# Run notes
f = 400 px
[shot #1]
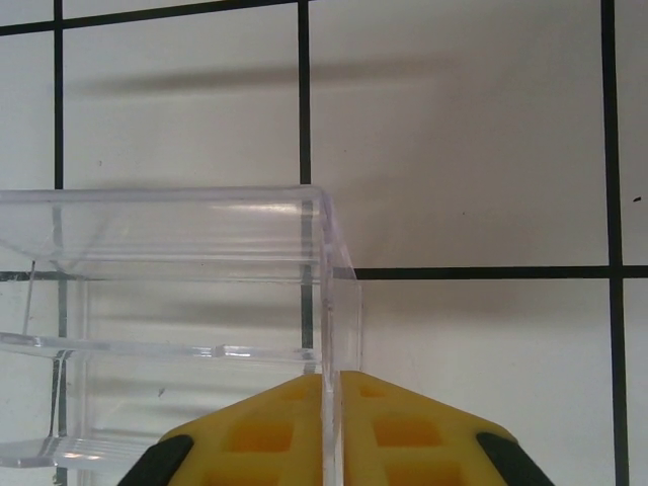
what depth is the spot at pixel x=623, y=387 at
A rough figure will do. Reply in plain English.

13 cm, roughly.

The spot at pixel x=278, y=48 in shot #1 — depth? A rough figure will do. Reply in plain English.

14 cm, roughly.

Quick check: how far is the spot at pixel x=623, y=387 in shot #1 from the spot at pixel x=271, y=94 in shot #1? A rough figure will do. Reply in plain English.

They're about 15 cm apart.

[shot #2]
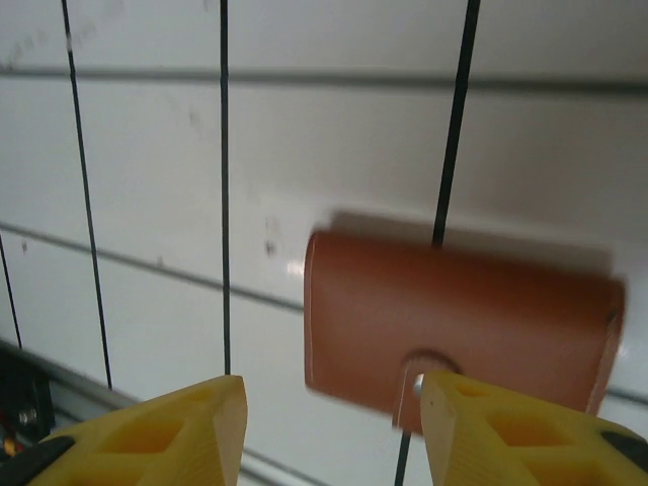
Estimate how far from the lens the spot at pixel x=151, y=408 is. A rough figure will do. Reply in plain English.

I'd say 7 cm.

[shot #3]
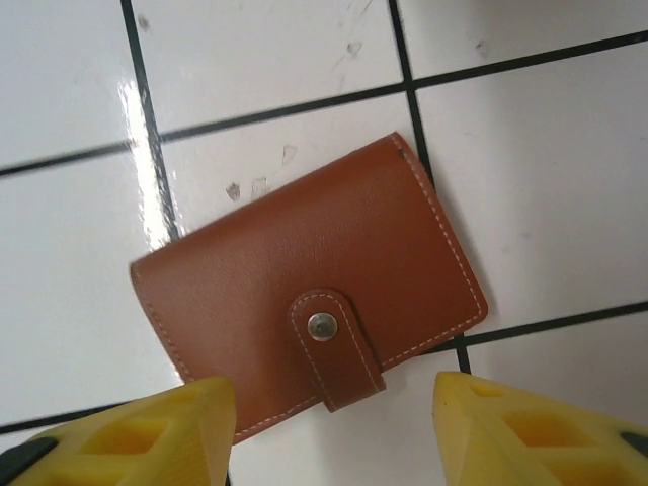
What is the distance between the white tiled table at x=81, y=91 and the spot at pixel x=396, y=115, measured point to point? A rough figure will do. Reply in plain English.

About 12 cm apart.

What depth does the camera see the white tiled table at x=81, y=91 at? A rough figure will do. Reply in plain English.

15 cm from the camera.

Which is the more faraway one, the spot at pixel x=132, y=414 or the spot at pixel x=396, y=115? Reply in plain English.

It's the spot at pixel x=396, y=115.

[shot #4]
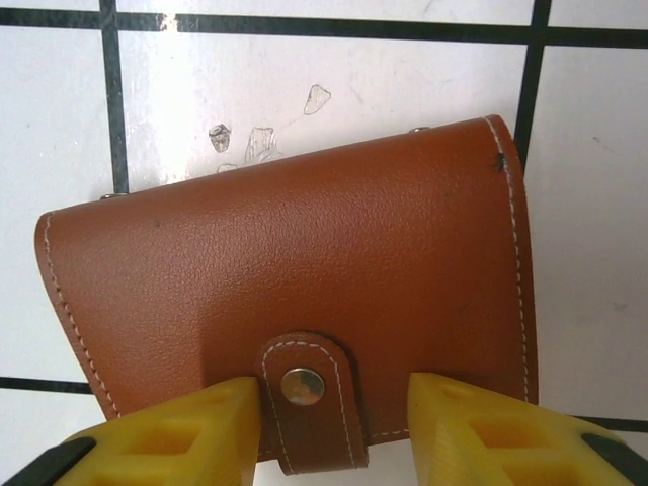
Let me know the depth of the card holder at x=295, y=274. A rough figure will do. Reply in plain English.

8 cm or so.

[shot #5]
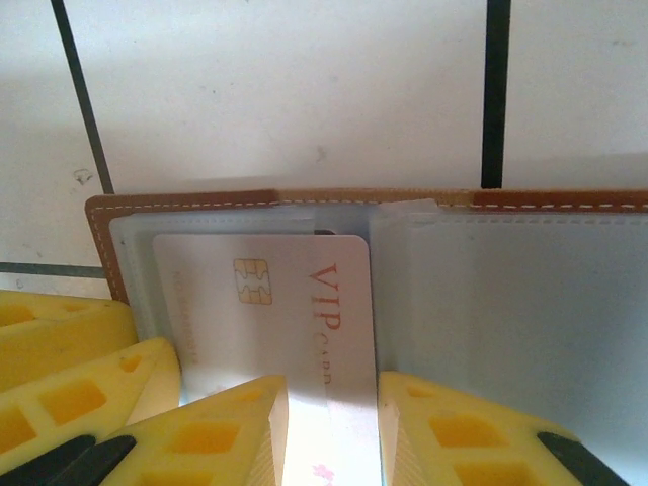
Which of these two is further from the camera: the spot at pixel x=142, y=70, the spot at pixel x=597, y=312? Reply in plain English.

The spot at pixel x=142, y=70 sits farther back.

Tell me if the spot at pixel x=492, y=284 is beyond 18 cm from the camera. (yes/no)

No.

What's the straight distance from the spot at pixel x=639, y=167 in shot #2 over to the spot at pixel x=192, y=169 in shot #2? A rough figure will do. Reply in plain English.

That's roughly 18 cm.

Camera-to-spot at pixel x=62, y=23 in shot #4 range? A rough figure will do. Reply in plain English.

Roughly 9 cm from the viewpoint.

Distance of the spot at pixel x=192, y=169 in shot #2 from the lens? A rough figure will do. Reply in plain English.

Estimated at 19 cm.

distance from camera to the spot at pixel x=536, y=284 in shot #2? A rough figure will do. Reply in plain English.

About 13 cm from the camera.

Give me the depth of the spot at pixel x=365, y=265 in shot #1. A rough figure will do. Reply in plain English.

It's about 14 cm away.

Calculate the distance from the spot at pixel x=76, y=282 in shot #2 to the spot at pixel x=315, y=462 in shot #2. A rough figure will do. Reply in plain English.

The distance is about 19 cm.

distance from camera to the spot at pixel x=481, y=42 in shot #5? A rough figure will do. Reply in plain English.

7 cm from the camera.

